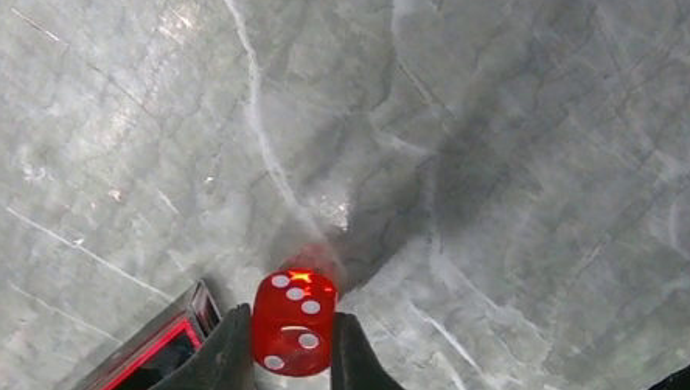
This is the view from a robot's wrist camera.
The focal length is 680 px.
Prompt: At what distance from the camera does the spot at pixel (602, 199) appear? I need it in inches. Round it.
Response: 6 inches.

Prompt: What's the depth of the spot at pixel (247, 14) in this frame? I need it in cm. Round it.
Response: 13 centimetres.

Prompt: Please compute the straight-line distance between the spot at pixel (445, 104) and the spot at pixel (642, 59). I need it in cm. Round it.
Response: 4 centimetres.

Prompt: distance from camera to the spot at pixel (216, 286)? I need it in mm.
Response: 161 millimetres.

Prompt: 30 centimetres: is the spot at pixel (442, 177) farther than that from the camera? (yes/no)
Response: No.

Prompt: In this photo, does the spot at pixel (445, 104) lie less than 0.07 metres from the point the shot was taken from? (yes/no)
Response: No.

